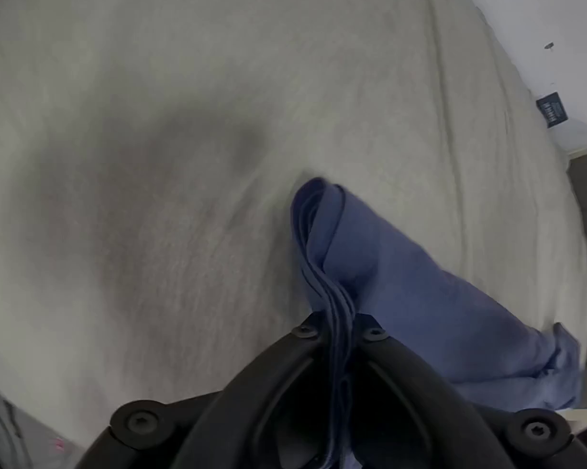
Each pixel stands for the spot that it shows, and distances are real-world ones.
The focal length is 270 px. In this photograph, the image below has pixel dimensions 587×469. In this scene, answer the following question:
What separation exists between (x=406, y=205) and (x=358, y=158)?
0.049 m

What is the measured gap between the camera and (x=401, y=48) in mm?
193

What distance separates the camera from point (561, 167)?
27.54 inches

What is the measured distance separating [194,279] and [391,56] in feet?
0.719

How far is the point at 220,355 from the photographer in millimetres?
110

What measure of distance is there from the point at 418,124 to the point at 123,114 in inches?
7.93

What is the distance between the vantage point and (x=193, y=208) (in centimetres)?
10.9

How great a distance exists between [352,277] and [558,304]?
0.605m

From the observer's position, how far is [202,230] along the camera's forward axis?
111 mm

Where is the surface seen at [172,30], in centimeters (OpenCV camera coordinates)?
(-6.7, -9.7, 10.4)

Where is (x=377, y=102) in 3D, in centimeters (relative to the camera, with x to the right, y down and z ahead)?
(5.7, -9.2, 16.8)

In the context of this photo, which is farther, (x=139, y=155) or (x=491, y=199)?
(x=491, y=199)

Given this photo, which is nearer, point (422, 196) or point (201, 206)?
point (201, 206)

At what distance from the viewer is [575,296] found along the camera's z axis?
498 millimetres

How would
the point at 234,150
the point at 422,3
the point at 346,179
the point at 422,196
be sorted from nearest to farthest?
the point at 234,150, the point at 346,179, the point at 422,196, the point at 422,3

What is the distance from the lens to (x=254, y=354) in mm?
116

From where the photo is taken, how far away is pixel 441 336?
17.1 centimetres

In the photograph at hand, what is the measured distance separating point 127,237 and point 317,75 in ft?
0.441

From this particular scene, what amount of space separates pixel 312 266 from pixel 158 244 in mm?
68

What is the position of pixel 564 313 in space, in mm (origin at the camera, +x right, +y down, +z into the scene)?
(627, 228, 415)

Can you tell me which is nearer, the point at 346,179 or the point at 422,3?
the point at 346,179

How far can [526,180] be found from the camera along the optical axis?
1.122ft

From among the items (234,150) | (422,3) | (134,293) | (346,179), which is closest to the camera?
(134,293)
